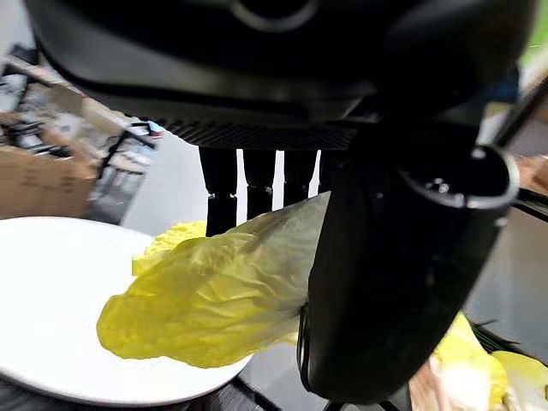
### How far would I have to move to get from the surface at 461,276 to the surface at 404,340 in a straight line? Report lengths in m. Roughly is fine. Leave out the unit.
0.02

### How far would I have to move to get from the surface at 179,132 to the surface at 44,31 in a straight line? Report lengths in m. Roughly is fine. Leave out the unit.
0.04

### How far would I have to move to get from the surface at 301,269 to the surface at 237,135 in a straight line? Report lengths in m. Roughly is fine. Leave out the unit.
0.06

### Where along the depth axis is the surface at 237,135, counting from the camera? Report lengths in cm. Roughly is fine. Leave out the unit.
8

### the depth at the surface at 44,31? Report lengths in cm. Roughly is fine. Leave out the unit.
4

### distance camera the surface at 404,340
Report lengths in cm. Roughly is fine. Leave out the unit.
6

